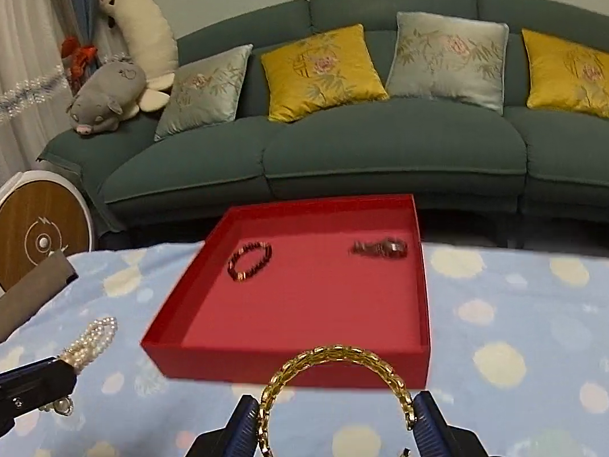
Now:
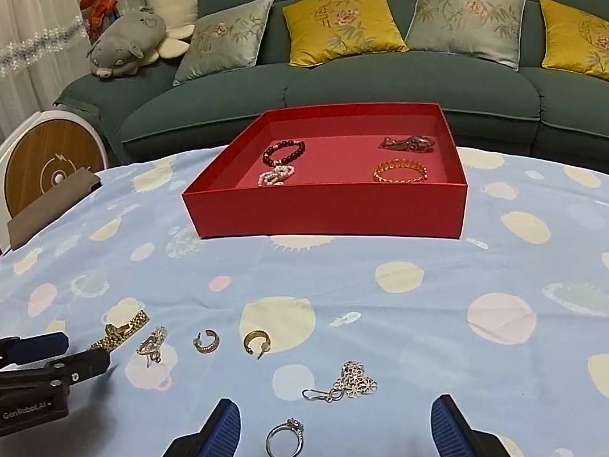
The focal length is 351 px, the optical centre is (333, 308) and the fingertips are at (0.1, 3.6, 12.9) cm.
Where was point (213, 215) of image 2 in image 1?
[173, 358]
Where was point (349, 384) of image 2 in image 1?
out of view
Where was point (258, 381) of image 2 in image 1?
out of view
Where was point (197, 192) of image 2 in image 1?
[151, 344]
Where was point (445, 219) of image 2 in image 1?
[407, 378]
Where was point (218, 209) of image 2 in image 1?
[178, 354]
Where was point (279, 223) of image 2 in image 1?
[240, 371]
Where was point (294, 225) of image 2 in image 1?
[255, 373]
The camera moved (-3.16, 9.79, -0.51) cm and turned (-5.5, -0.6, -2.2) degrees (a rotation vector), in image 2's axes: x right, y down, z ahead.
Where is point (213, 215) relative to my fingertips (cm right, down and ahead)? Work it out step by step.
Same point in image 1: (173, 358)
Lens distortion: too large to triangulate
Depth by eye ≈ 29.2 cm
Right of the camera ≈ -10.7 cm
Down from the camera ≈ -8.2 cm
Offset = (right, down, depth) − fingertips = (-10.7, -8.2, 29.2) − (0.1, 3.6, 12.9) = (-10.8, -11.8, 16.3) cm
Between the fingers? no
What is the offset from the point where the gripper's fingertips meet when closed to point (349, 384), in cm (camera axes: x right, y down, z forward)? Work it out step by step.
Same point in image 1: out of view, so can't triangulate
Depth by eye ≈ 19.6 cm
Right of the camera = (x − centre x) × depth / focal length = (349 − 333) × 19.6 / 351 = 0.9 cm
Down from the camera = (y − centre y) × depth / focal length = (384 − 308) × 19.6 / 351 = 4.2 cm
Offset = (right, down, depth) − fingertips = (0.9, 4.2, 19.6) − (0.1, 3.6, 12.9) = (0.8, 0.6, 6.7) cm
Between the fingers? no
